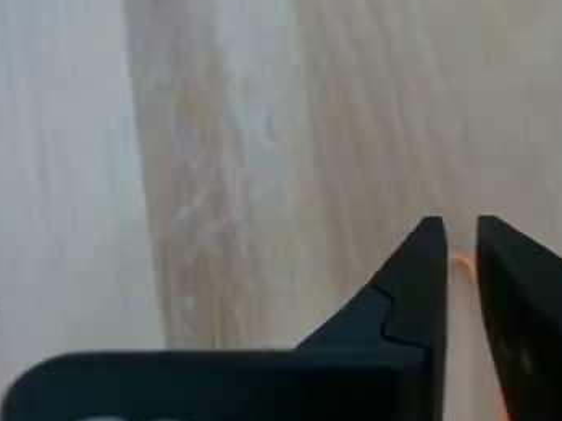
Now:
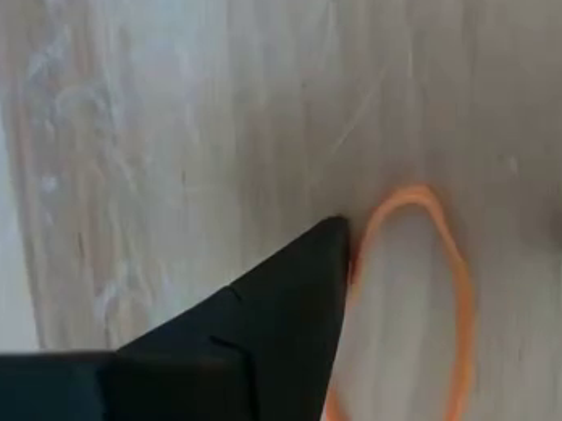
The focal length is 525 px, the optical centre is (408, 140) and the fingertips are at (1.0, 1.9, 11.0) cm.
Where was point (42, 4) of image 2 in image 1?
[188, 169]
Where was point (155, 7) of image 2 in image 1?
[268, 162]
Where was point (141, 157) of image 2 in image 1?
[260, 269]
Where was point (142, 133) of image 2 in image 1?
[261, 247]
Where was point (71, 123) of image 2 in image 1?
[208, 251]
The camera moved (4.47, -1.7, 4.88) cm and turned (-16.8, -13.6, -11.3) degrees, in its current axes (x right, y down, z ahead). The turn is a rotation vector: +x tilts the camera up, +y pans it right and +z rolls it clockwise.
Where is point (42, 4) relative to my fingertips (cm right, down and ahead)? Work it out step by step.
Match in image 1: (188, 169)
Lens distortion: small
Without the rotation = (188, 169) rotated by (16.8, 13.6, 11.3) degrees = (332, -15)
Disparity in x = 332 - 42 = 290 px
Pixels from centre = 332 - 408 = -76 px
Depth = (focal length · move right - pixels from centre · move ahead) / disparity = (525 · 4.47 - (-76) · 4.88) / 290 = (2346.75 - (-370.88)) / 290 = 2717.63 / 290 = 9.4 cm
Right of the camera = (x - centre x) · depth / focal length = (42 - 408) · 9.4 / 525 = -6.6 cm
Down from the camera = (y - centre y) · depth / focal length = (4 - 140) · 9.4 / 525 = -2.4 cm
Offset = (right, down, depth) - fingertips = (-6.6, -2.4, 9.4) - (1.0, 1.9, 11.0) = (-7.6, -4.3, -1.6) cm
Between the fingers? no
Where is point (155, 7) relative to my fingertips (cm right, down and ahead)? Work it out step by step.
Match in image 1: (268, 162)
Lens distortion: small
Without the rotation = (268, 162) rotated by (16.8, 13.6, 11.3) degrees = (407, -9)
Disparity in x = 407 - 155 = 252 px
Pixels from centre = 407 - 408 = -1 px
Depth = (focal length · move right - pixels from centre · move ahead) / disparity = (525 · 4.47 - (-1) · 4.88) / 252 = (2346.75 - (-4.88)) / 252 = 2351.63 / 252 = 9.3 cm
Right of the camera = (x - centre x) · depth / focal length = (155 - 408) · 9.3 / 525 = -4.5 cm
Down from the camera = (y - centre y) · depth / focal length = (7 - 140) · 9.3 / 525 = -2.4 cm
Offset = (right, down, depth) - fingertips = (-4.5, -2.4, 9.3) - (1.0, 1.9, 11.0) = (-5.5, -4.3, -1.7) cm
Between the fingers? no
